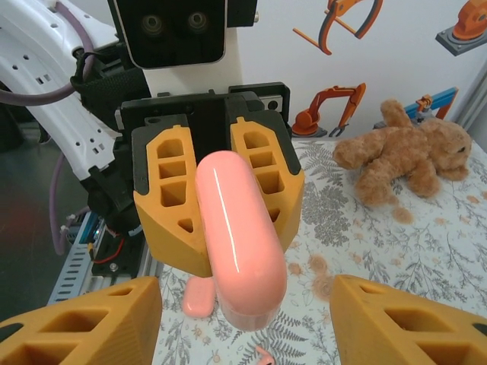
Operator: I'm curious how long the salmon-pink rounded charging case at column 246, row 255 is. Give it in centimeters. A rough figure will do. Spell it out.
Robot: six centimetres
Operator: Compute the depth of the salmon-pink rounded charging case at column 246, row 255 in camera coordinates. Give it in centimeters. A rough figure will do. Spell it out.
Robot: eight centimetres
Operator: To grasp the salmon-pink rounded charging case at column 246, row 255, what opening width is needed? Give it in centimeters. A rough figure will do. Spell it out.
Robot: two centimetres
